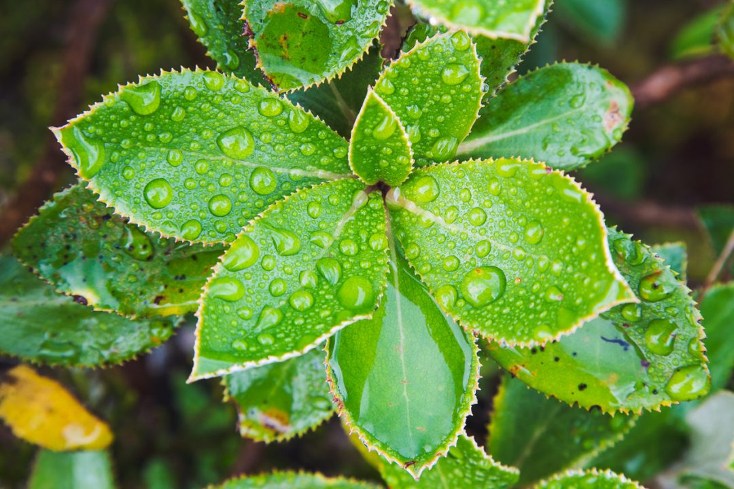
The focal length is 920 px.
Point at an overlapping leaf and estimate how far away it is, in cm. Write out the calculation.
Pixel: (200, 151)
Edge pixels: (65, 149), (345, 154)
Size in pixels = sqrt((345 - 65)**2 + (154 - 149)**2) = 280 px
Actual size ~ 3.0 cm
Depth = focal length * actual size / size in pixels = 920 * 3.0 / 280 = 9.9 cm
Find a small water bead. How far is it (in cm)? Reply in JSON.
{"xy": [483, 286], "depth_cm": 9.8}
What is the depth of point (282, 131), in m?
0.101
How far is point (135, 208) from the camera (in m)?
0.098
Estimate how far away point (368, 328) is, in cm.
10.3
